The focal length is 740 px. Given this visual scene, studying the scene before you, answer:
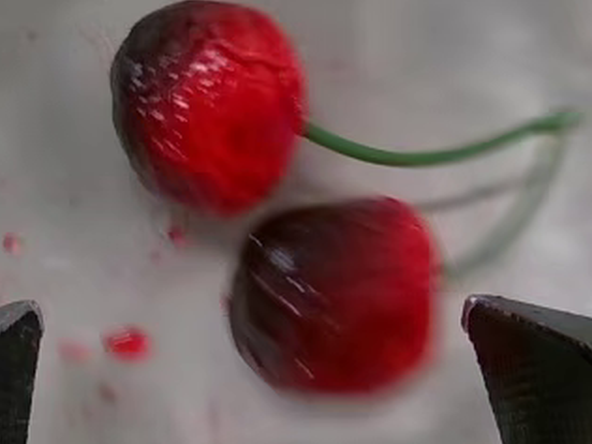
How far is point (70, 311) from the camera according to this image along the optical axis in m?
0.120

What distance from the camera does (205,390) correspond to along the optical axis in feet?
0.394

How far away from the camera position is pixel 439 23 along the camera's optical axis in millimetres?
141

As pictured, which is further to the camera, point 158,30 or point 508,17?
point 508,17

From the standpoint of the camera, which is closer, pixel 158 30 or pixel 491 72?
pixel 158 30

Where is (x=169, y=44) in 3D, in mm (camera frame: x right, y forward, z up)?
(-19, 108, 26)

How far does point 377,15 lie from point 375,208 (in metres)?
0.040

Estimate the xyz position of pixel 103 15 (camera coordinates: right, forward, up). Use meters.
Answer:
(-0.034, 0.127, 0.036)

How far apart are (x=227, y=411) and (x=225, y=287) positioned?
2.1cm

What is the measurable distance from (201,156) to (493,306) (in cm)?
4.5

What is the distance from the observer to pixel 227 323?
120mm

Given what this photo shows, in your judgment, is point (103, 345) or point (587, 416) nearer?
point (587, 416)

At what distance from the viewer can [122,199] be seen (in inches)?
4.85

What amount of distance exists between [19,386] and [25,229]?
1.63 inches

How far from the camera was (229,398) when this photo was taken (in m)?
0.121

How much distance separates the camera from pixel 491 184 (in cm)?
13.9

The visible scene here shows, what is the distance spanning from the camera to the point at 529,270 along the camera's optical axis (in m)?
0.138
